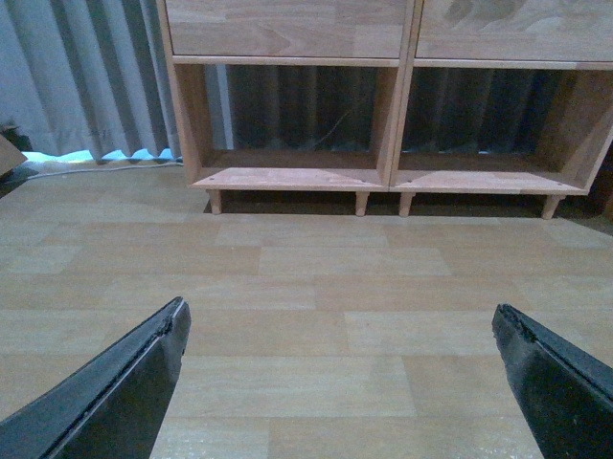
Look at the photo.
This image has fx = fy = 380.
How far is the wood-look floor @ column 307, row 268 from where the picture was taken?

964 mm

